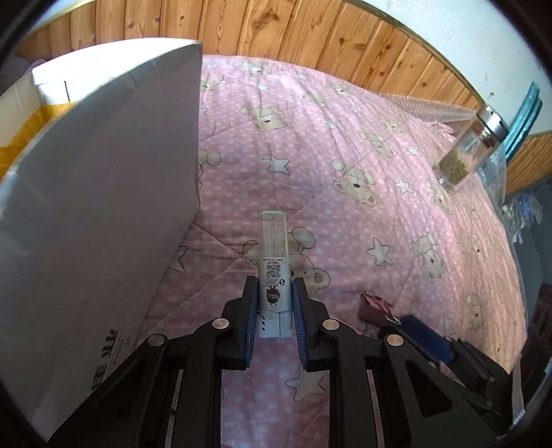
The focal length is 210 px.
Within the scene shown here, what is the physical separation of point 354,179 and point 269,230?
5.24 inches

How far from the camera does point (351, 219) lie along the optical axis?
18.8 centimetres

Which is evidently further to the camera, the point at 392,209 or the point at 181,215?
the point at 392,209

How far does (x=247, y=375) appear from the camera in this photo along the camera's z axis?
0.108m

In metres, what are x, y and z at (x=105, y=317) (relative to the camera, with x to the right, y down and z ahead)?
(-0.068, 0.036, 0.060)

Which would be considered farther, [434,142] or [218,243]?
[434,142]

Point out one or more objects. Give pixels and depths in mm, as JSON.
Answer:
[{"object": "pink bear-print quilt", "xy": [345, 172], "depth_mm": 220}, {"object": "cardboard box", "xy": [103, 193], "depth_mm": 48}, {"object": "small plastic tube", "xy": [274, 272], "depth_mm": 122}]

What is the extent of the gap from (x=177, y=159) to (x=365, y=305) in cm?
15.5

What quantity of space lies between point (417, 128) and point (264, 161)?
454 mm

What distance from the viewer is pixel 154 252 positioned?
99 mm

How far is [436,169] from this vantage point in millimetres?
301

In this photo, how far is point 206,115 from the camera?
8.56 inches

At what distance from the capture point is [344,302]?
0.147m

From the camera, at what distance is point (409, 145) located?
1.037ft

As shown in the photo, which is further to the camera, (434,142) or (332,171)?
(434,142)

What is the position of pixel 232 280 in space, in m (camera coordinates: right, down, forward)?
(-0.027, 0.035, 0.137)

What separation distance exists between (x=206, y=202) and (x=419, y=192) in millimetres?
278

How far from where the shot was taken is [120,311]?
7.3 centimetres
